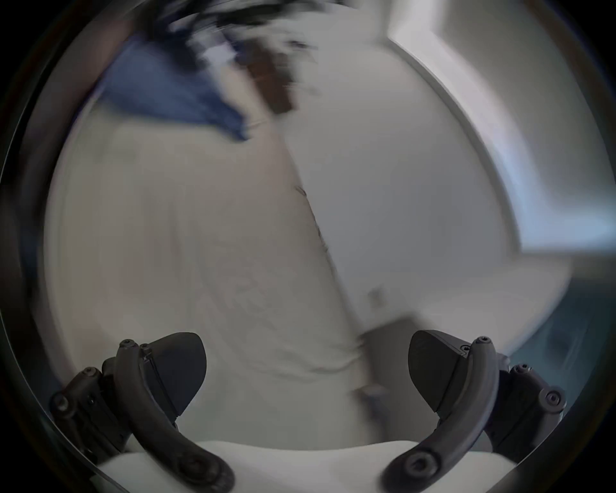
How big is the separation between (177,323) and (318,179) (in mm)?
1507

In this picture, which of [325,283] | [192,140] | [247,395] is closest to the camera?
[247,395]

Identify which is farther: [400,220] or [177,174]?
[400,220]

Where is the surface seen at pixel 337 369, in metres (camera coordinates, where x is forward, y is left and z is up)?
(0.484, -0.091, -0.383)

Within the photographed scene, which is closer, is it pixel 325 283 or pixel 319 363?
pixel 319 363

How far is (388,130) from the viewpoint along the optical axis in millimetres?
1359

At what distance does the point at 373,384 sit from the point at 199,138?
4.031 feet

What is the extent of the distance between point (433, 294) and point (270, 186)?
1.459 metres

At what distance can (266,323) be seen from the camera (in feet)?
1.017

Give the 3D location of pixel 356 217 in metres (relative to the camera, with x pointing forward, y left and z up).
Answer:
(1.415, -0.392, 0.233)

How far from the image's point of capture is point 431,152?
1.273 m

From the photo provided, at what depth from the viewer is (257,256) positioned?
39.9 centimetres

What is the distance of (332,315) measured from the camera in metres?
0.756

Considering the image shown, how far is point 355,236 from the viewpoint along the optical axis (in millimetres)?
1413

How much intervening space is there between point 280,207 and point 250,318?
1.949 feet

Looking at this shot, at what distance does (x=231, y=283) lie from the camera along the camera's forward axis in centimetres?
27.5

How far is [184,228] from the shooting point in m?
0.221

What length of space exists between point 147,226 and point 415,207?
1.603 metres

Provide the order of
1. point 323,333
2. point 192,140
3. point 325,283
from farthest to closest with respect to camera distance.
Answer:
1. point 325,283
2. point 323,333
3. point 192,140

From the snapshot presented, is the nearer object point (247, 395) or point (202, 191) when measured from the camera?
point (247, 395)

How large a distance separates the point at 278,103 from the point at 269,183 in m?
1.194

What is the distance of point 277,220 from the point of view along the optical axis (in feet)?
2.170

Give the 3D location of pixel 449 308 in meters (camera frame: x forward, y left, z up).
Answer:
(1.129, -1.146, -0.499)
